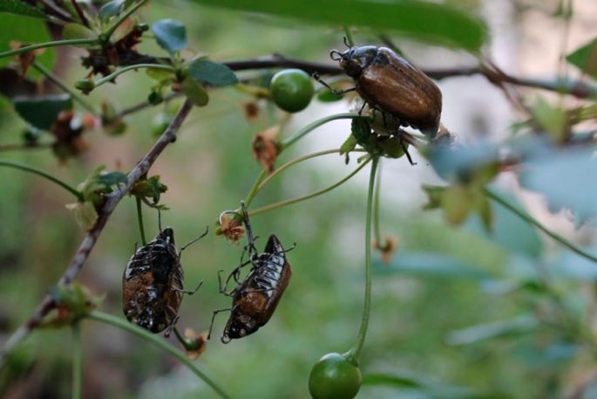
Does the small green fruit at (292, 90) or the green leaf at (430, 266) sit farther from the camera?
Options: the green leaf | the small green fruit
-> the green leaf
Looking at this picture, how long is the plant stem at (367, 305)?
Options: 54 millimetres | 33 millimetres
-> 33 millimetres
